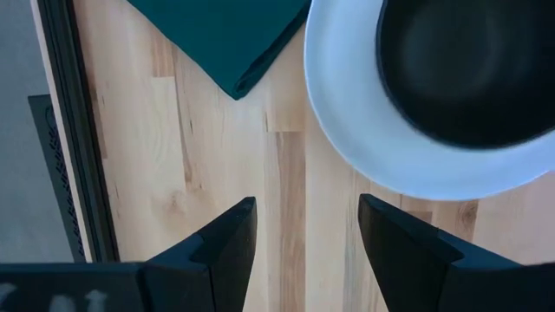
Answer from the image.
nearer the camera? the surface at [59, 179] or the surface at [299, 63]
The closer one is the surface at [299, 63].

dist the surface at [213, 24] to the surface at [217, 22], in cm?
0.4 cm

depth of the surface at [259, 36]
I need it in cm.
I'd estimate 24.3 cm.

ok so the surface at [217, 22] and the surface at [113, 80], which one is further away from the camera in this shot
The surface at [113, 80] is further.

